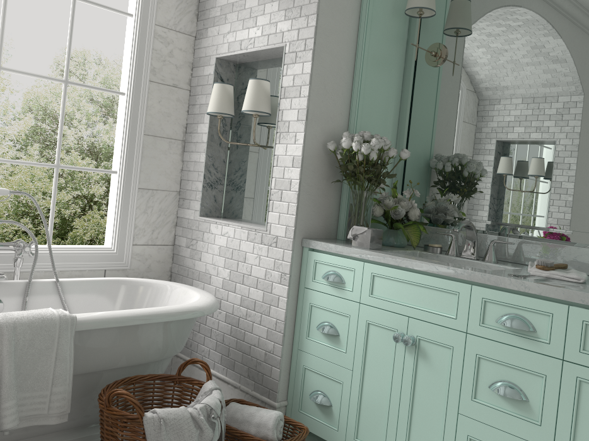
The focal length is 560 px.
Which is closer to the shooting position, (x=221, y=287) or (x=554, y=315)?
(x=554, y=315)

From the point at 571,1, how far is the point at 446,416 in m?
2.17

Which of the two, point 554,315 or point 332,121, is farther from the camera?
point 332,121

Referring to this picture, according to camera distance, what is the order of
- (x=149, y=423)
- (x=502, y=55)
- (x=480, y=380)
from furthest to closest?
(x=502, y=55) > (x=480, y=380) > (x=149, y=423)

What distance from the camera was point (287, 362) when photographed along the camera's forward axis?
322 centimetres

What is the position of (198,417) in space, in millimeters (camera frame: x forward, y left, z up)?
(2216, 375, -767)

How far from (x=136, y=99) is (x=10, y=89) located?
5.18 metres

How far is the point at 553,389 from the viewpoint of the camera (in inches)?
86.1

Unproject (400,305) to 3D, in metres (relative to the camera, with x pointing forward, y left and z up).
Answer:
(2.71, -0.51, -0.41)

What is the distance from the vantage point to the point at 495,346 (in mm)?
2359

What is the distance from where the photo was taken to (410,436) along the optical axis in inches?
104

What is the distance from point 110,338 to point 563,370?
194cm

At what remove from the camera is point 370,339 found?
283 centimetres

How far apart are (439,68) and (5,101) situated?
665cm

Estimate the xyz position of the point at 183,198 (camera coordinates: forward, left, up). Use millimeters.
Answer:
(3970, 792, 155)

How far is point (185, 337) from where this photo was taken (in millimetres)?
3016

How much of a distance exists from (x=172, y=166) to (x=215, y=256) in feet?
2.51

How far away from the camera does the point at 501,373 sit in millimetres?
2342

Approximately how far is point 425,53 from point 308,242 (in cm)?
144

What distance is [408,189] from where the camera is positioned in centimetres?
325

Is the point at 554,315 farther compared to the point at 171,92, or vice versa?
the point at 171,92

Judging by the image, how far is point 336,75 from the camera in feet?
10.6

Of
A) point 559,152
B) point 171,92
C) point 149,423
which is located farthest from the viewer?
point 171,92
